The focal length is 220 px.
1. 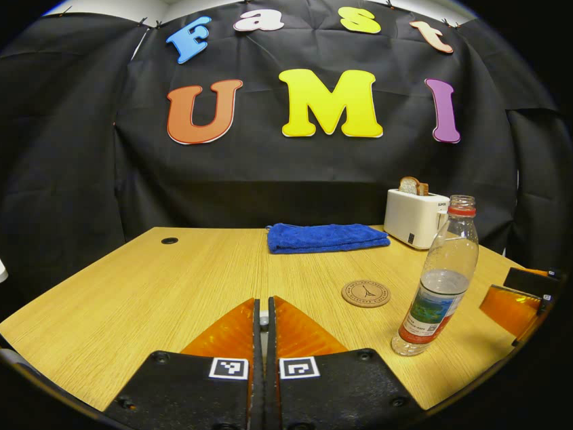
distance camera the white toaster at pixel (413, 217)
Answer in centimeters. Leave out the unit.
49.9

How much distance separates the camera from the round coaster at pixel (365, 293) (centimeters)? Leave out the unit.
34.1

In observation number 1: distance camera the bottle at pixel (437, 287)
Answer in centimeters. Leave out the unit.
15.4

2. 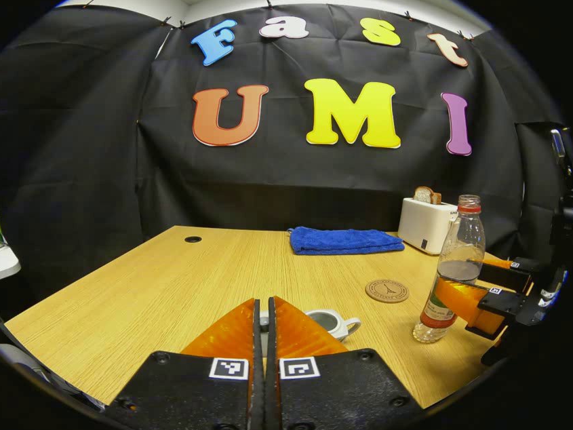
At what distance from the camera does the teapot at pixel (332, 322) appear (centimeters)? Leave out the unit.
22.0

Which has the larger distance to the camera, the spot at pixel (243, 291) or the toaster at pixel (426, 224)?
toaster at pixel (426, 224)

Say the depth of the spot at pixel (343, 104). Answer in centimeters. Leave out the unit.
66.5

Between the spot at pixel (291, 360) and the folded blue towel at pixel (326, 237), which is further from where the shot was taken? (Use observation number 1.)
folded blue towel at pixel (326, 237)

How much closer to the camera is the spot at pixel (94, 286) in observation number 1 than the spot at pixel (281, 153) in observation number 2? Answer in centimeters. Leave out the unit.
43.6

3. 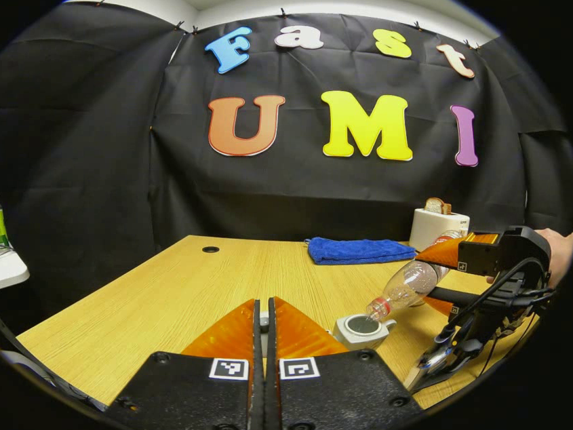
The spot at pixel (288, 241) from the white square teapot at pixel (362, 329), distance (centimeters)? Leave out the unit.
58.6

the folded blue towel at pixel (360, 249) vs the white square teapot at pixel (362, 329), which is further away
folded blue towel

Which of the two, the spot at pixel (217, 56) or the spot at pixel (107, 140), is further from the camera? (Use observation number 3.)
spot at pixel (217, 56)

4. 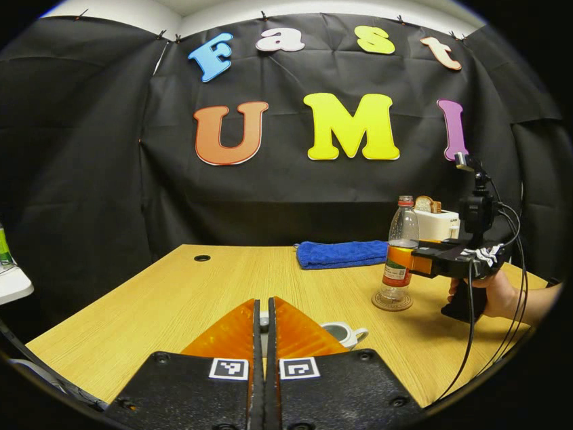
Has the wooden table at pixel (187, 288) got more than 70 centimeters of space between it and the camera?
no

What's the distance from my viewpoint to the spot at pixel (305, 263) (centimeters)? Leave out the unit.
57.2

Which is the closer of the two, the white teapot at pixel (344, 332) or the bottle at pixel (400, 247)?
white teapot

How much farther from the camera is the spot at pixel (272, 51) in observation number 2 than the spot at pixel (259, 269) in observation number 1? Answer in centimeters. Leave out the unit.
21.9

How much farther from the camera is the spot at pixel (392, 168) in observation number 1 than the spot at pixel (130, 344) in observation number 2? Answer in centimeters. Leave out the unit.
47.7

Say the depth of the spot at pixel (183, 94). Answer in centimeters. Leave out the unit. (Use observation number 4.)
76.0

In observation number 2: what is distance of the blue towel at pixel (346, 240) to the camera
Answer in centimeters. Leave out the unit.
60.1

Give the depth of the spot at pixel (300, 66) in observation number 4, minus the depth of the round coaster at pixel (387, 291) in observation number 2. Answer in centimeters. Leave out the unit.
33.9

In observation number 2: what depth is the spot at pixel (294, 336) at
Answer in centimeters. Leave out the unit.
9.5

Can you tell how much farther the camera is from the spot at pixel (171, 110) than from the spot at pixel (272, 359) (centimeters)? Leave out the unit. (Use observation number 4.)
68.0

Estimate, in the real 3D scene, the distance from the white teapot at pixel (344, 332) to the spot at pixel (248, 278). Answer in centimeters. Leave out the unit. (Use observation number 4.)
33.8

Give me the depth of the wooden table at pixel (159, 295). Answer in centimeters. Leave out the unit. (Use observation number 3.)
33.3

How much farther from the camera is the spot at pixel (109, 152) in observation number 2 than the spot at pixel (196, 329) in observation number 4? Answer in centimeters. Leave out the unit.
31.2

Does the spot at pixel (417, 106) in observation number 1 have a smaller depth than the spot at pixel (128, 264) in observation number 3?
yes

